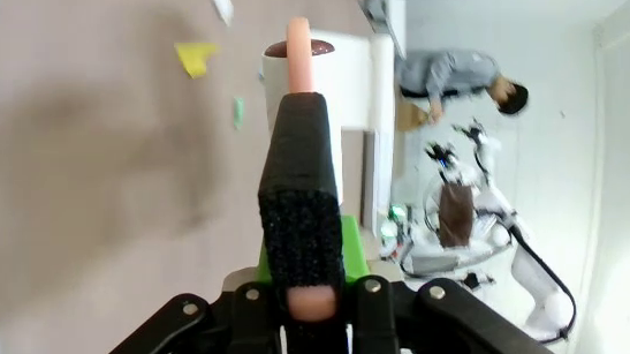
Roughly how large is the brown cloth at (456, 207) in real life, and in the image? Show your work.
Actual span ~ 15.2 cm
Edge pixels: (456, 183), (456, 246)
Apparent span = 246 - 183 = 63 px
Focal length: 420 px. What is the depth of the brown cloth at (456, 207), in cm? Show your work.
Depth = focal length * actual span / apparent span = 420 * 15.2 / 63 = 101.3 cm
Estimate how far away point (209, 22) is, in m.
0.263
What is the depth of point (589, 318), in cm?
314.0
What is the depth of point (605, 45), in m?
3.321
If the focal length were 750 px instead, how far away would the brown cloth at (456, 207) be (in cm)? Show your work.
Depth = focal length * actual span / apparent span = 750 * 15.2 / 63 = 181.0 cm
